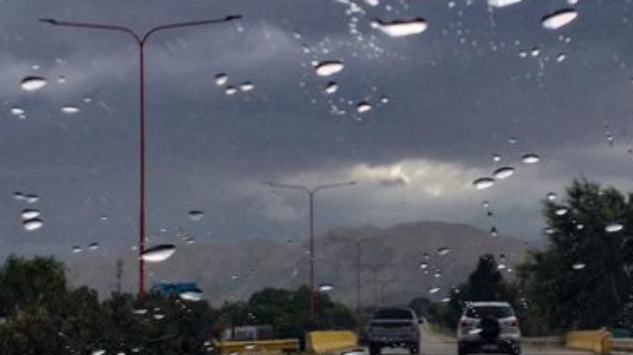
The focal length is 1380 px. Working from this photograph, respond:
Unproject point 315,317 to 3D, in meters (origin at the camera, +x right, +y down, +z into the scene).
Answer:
(-0.04, 7.33, 72.89)

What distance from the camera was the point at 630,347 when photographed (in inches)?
1732

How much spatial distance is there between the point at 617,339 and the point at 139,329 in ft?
70.2

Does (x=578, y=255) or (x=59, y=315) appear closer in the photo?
(x=578, y=255)

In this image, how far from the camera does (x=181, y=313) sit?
33.2 m

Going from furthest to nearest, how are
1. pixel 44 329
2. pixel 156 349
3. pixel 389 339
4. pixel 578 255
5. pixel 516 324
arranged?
pixel 389 339, pixel 516 324, pixel 156 349, pixel 44 329, pixel 578 255

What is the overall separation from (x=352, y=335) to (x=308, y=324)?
5722mm

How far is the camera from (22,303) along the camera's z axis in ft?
91.4

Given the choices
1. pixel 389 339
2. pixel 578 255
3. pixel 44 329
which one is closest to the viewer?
pixel 578 255

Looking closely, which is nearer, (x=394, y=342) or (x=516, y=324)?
(x=516, y=324)

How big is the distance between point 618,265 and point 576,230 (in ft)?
3.77

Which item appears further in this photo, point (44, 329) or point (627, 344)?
point (627, 344)

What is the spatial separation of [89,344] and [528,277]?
27.1 feet

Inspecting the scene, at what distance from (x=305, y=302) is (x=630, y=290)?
53639 mm

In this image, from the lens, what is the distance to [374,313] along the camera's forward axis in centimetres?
4914

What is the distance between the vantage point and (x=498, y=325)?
125 ft

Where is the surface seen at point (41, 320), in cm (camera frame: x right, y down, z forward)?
(-510, 265, 2595)

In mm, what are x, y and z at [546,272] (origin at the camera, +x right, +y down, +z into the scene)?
(3697, 1520, 22174)

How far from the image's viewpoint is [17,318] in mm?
26088

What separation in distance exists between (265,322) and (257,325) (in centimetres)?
261

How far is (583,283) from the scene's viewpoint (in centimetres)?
2168

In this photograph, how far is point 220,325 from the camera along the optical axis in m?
38.0

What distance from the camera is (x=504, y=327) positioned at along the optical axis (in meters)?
38.1
